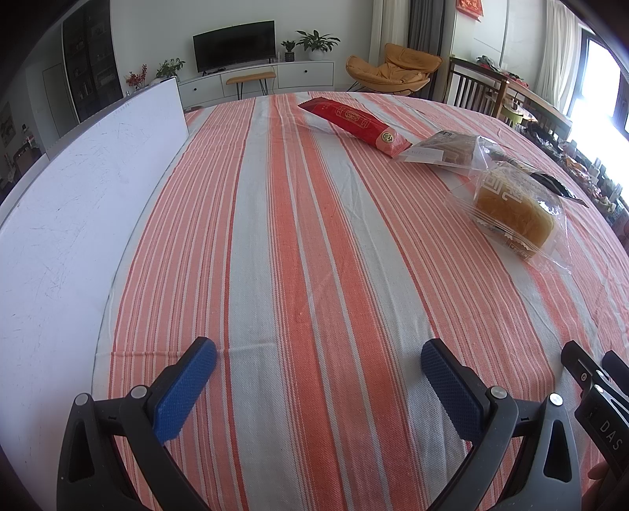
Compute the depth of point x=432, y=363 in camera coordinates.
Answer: 9.5 cm
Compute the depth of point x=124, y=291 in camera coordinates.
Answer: 13.0 cm
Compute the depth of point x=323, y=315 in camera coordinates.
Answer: 12.5 cm
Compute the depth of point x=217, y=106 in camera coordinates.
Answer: 37.9 cm
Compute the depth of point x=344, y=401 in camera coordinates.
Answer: 9.9 cm
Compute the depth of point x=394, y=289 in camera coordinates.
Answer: 13.4 cm
